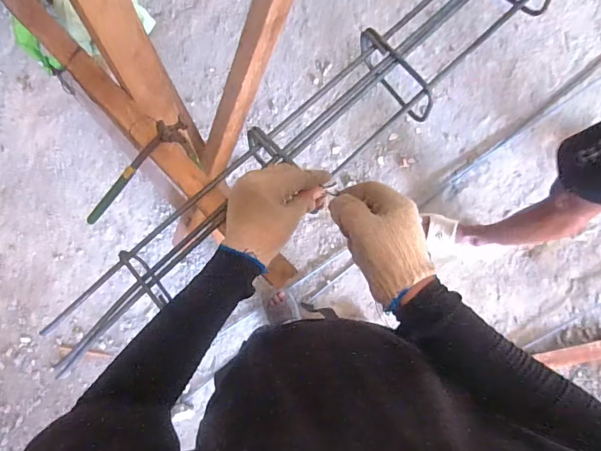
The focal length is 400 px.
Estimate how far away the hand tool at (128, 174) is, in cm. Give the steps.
Edge pixels: (86, 220), (188, 136)
Actual size parallel to the image plane ~ 19.7 cm
Size in pixels = sqrt((188 - 86)**2 + (220 - 136)**2) = 132 px
Depth = focal length * actual size / size in pixels = 400 * 19.7 / 132 = 59.7 cm
